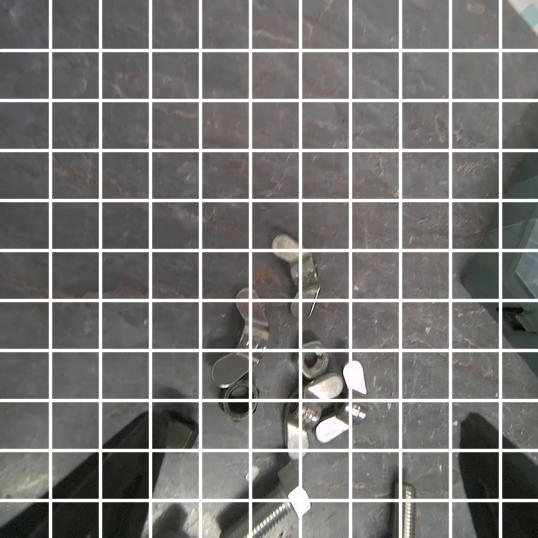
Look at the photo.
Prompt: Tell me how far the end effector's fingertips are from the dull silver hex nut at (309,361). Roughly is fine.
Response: 11 centimetres.

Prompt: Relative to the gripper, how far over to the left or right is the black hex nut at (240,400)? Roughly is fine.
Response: Left by 4 centimetres.

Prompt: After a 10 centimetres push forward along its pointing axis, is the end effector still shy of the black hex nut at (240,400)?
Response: No.

